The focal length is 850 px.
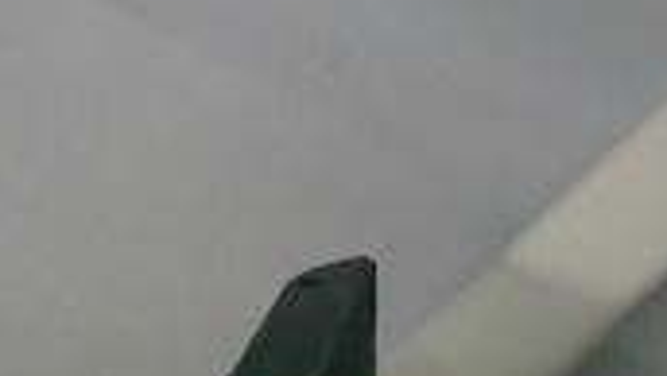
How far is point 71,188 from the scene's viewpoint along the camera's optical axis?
0.535 feet

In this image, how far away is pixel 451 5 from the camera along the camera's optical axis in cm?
14.8

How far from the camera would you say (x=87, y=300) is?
15.9 cm

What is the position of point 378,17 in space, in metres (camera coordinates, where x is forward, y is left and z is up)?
(0.151, -0.008, 0.029)

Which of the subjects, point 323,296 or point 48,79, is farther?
point 48,79

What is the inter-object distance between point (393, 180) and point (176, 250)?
0.135ft

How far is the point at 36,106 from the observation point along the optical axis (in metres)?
0.167

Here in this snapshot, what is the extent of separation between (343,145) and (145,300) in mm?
45

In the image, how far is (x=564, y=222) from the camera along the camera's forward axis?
117 mm

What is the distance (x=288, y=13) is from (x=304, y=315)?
0.083m

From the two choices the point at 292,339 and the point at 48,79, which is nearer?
the point at 292,339

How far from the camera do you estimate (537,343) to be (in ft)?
0.375

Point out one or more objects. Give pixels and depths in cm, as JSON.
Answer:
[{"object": "white tube", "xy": [583, 292], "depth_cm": 11.4}]

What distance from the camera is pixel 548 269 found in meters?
0.116

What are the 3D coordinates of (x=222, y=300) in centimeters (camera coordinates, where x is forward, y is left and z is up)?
(15.2, 1.9, -2.0)

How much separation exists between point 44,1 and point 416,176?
3.05 inches

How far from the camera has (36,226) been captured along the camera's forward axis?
16.4cm

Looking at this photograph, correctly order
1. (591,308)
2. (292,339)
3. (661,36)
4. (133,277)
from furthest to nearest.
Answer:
(133,277), (661,36), (591,308), (292,339)
